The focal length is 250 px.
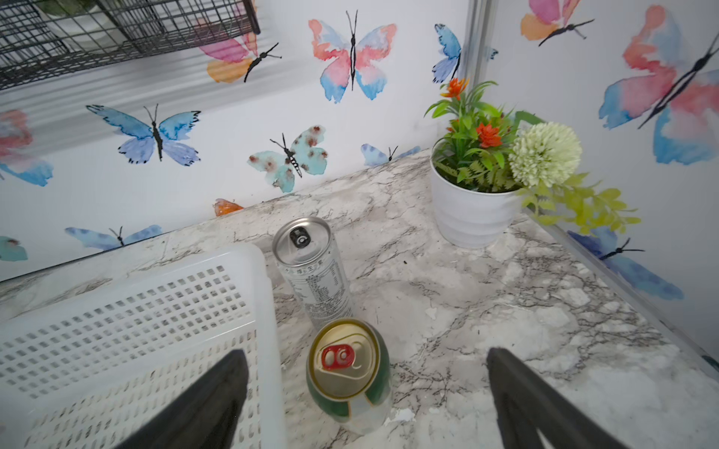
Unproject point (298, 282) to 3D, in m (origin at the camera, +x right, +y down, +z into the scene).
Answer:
(-0.054, 0.048, 0.218)

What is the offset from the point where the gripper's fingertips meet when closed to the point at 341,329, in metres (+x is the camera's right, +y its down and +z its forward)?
(-0.016, 0.028, 0.105)

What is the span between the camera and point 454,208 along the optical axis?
31.0cm

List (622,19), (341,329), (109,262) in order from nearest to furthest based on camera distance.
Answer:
(341,329), (622,19), (109,262)

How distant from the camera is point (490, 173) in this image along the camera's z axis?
0.927ft

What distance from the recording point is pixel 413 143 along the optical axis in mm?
546

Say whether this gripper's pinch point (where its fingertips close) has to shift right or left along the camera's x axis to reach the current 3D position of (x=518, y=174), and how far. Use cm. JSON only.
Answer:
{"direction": "right", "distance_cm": 16.2}

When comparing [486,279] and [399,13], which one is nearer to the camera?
[486,279]

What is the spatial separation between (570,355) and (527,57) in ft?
1.31

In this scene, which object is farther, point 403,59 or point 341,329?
point 403,59

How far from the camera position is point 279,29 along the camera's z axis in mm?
375

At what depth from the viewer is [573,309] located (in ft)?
0.97

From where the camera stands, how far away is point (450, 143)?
0.30 metres

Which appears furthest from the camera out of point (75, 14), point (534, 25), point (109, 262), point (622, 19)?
point (109, 262)

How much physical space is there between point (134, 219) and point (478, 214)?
0.58 meters

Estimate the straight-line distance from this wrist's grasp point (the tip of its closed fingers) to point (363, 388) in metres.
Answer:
0.09

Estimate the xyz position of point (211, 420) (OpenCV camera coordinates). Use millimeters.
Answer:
(-48, 59, 81)

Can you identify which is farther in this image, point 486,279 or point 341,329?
point 486,279

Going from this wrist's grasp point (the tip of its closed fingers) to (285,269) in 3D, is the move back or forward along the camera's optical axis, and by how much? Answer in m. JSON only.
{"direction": "forward", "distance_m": 0.116}

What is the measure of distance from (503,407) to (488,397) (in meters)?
0.20

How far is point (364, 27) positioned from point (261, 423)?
48.7 cm

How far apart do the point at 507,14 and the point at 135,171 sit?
2.178 ft

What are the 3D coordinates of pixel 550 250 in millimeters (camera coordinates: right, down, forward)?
(265, 35, 351)

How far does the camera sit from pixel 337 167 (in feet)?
1.71

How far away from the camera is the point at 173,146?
1.370 feet

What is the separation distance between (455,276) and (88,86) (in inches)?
22.14

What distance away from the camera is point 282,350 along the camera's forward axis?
1.004 feet
